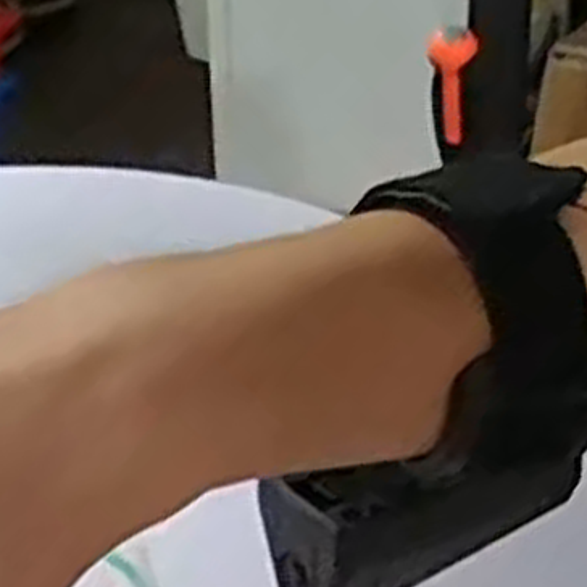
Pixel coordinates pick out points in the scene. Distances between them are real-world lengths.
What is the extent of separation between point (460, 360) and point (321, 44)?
109.7cm

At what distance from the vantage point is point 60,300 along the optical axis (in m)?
0.215

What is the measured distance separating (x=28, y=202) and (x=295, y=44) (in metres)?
0.665

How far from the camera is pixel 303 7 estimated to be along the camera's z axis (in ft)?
4.188

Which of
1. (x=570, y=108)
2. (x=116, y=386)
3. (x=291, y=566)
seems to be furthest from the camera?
(x=570, y=108)

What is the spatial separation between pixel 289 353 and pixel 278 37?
45.46 inches

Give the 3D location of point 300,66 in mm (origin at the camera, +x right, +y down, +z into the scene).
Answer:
(8, -239, 1322)

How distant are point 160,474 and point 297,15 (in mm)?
1131

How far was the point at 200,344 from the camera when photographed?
0.199 metres

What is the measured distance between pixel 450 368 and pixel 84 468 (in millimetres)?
64

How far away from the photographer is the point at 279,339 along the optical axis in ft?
0.652

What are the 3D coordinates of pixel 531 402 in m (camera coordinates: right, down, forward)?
(0.044, 0.020, 0.235)

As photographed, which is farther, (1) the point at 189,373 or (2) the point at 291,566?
(2) the point at 291,566

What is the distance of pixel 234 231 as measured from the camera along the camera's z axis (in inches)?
27.30

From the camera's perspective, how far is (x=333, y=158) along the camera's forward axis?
1381 millimetres

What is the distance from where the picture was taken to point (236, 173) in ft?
4.874

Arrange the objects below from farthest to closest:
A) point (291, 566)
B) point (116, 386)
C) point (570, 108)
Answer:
1. point (570, 108)
2. point (291, 566)
3. point (116, 386)

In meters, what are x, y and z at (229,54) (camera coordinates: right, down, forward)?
(-0.070, -0.264, 1.384)

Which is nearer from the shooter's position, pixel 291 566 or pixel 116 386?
pixel 116 386

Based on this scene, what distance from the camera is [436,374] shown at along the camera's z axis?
8.63 inches

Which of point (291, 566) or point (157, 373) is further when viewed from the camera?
point (291, 566)

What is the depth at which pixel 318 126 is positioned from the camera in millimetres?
1361

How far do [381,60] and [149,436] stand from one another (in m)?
1.105
